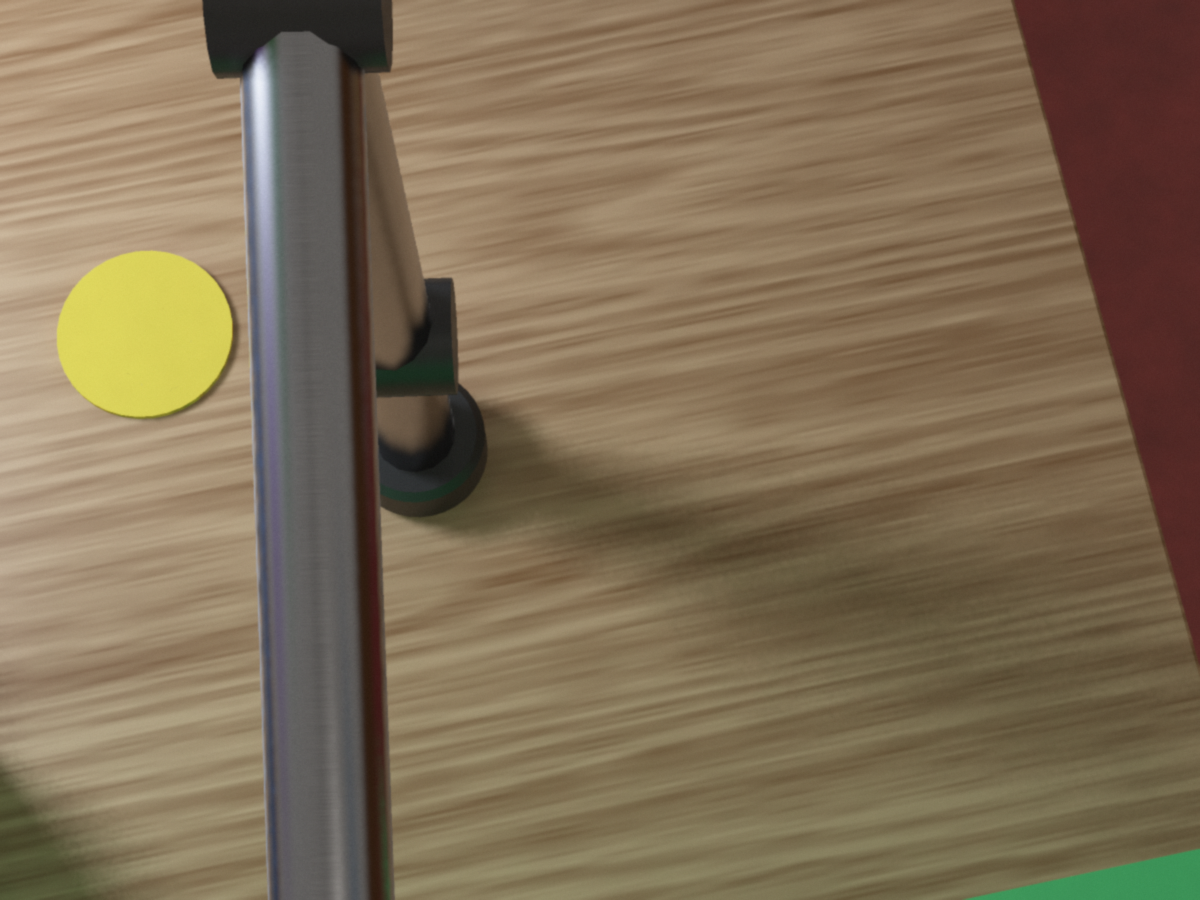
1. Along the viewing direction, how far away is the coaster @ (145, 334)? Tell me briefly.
Estimated at 150 cm.
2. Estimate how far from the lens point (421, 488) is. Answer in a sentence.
Point (421, 488) sits about 144 cm away.
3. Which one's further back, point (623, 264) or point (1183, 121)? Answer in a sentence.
My answer is point (1183, 121).
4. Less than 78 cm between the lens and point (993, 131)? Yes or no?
no
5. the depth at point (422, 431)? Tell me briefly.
Approximately 138 cm.
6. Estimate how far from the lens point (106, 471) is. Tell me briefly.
148 cm.
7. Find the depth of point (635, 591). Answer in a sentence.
It's roughly 146 cm from the lens.
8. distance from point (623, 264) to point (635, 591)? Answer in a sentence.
It comes to 17 cm.
